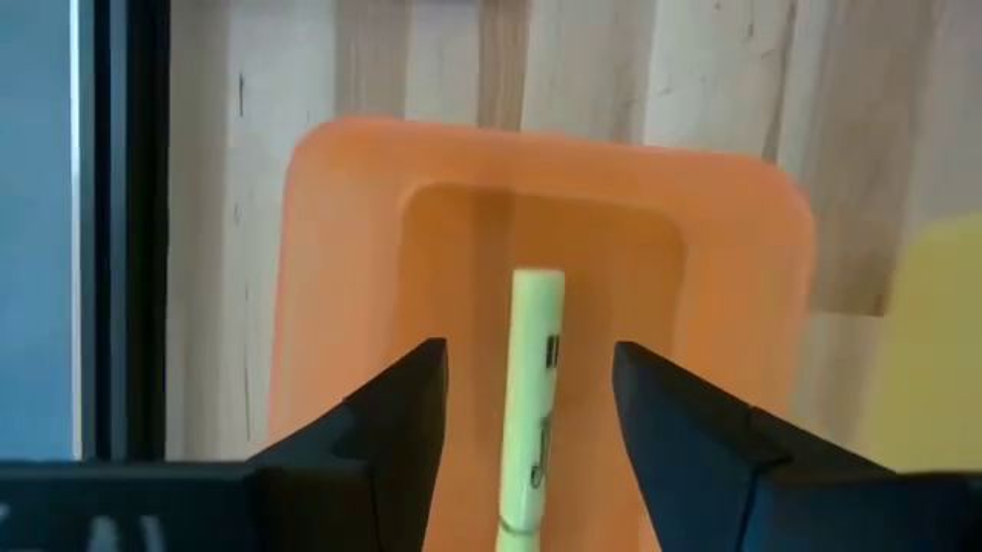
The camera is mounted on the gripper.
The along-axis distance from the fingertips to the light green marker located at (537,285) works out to 41mm.
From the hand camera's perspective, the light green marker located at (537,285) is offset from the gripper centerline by 4mm up.
